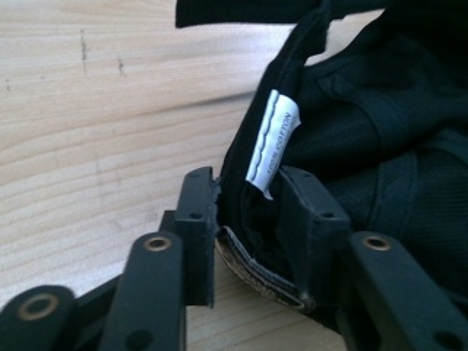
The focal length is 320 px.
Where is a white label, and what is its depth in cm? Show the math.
Location: (272, 144)
Edge pixels: (261, 191), (288, 97)
Apparent span = sqrt((288 - 261)**2 + (191 - 97)**2) = 98 px
Real span ~ 2.9 cm
Depth = focal length * real span / apparent span = 320 * 2.9 / 98 = 9.5 cm
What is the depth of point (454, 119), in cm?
13.5
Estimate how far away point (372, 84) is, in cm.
14.3
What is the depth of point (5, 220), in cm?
13.6
